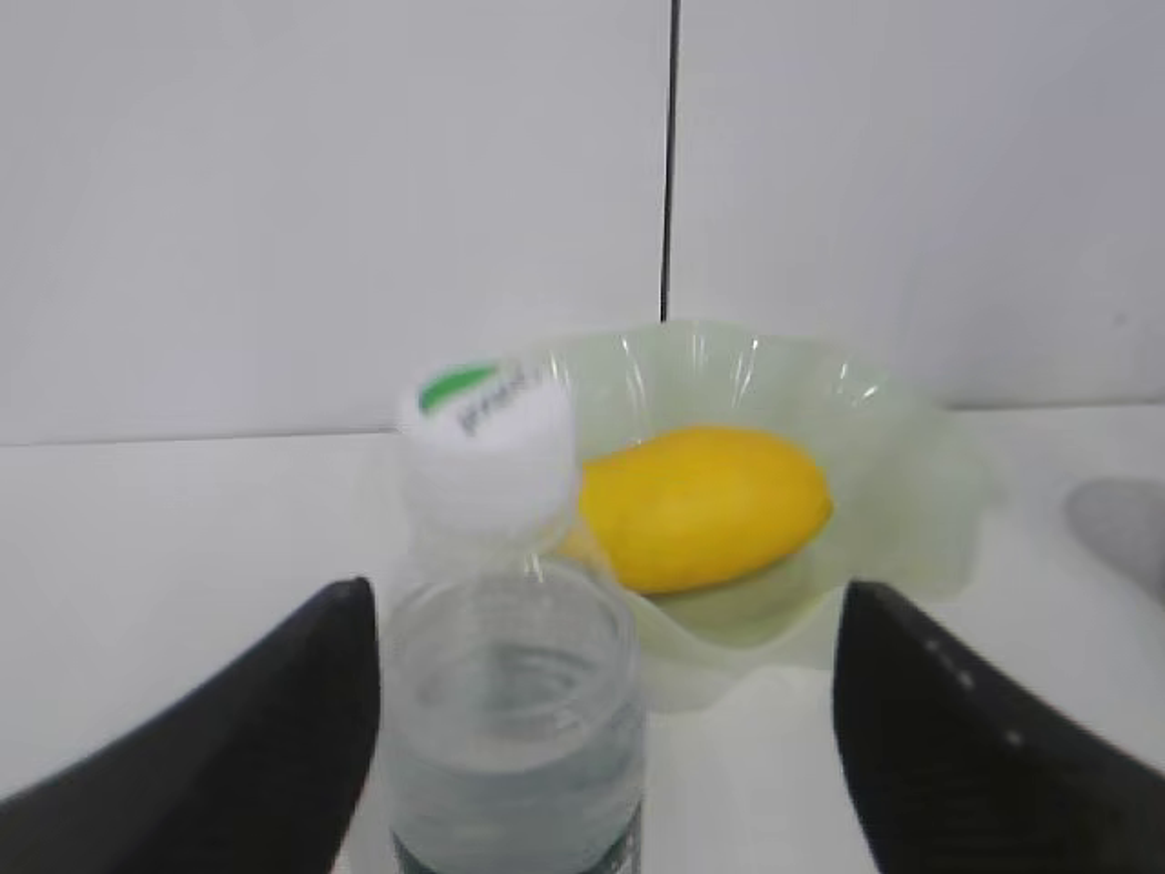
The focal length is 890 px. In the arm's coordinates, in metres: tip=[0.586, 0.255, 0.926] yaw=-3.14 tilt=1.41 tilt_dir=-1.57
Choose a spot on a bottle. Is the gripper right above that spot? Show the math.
Bottle: at (512, 712)
Spot straight below the gripper: below the picture
Error right in the picture ~ -0.014 m
Error up in the picture ~ 0.028 m
Picture right, in the arm's axes = (cos(yaw), sin(yaw)) = (cos(-3.14), sin(-3.14)) = (-1.000, -0.002)
Picture up, in the arm's axes = (-sin(yaw), cos(yaw)) = (0.002, -1.000)
Move = error right * picture right + error up * picture up = -0.014 * (-1.000, -0.002) + 0.028 * (0.002, -1.000) = (0.014, -0.028) m
New position = tip + move = (0.586, 0.255) + (0.014, -0.028) = (0.600, 0.227) m
Length of the move = sqrt(0.014**2 + (-0.028)**2) = 0.031 m
Lined up (within 0.02 m)? 0.031 >= 0.02, so no
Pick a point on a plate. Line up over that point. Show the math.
Plate: at (874, 410)
Spot straight below the gripper: below the picture
Error right in the picture ~ 0.126 m
Error up in the picture ~ 0.251 m
Picture right, in the arm's axes = (cos(yaw), sin(yaw)) = (cos(-3.14), sin(-3.14)) = (-1.000, -0.002)
Picture up, in the arm's axes = (-sin(yaw), cos(yaw)) = (0.002, -1.000)
Move = error right * picture right + error up * picture up = 0.126 * (-1.000, -0.002) + 0.251 * (0.002, -1.000) = (-0.125, -0.251) m
New position = tip + move = (0.586, 0.255) + (-0.125, -0.251) = (0.461, 0.004) m
Length of the move = sqrt((-0.125)**2 + (-0.251)**2) = 0.280 m
Already lined up (within 0.02 m)? 0.280 >= 0.02, so no
